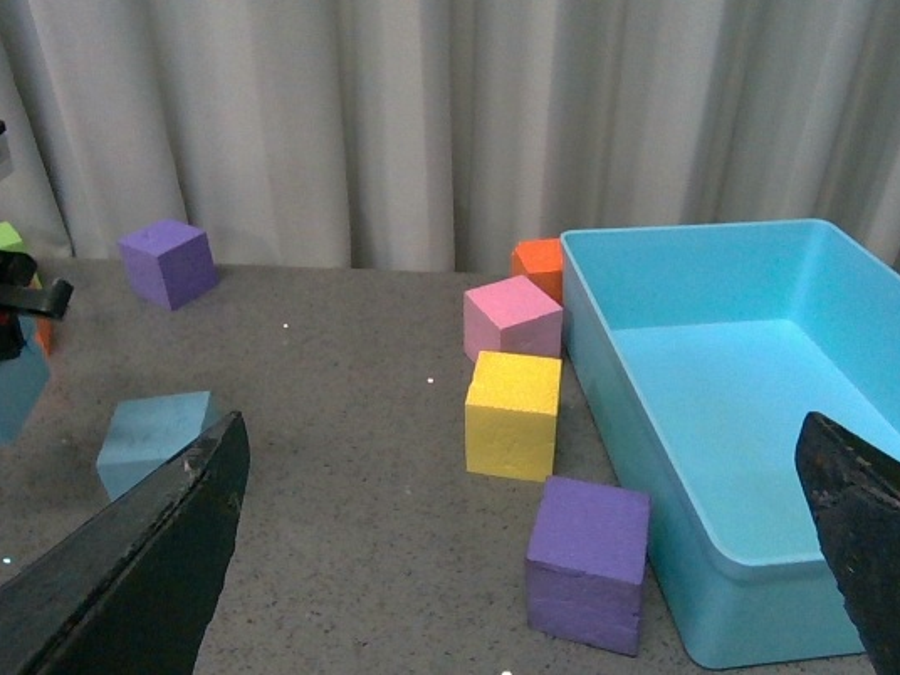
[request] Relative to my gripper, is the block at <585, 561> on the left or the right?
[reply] Right for the block at <585, 561>.
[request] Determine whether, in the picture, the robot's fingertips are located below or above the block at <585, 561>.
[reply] In the picture, the robot's fingertips are above the block at <585, 561>.
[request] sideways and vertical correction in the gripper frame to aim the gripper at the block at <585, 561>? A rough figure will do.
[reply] Shift 6 centimeters right and 22 centimeters down.
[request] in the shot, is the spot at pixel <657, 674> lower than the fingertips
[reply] Yes.
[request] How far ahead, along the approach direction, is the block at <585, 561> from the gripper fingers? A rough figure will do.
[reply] Roughly 14 centimeters.
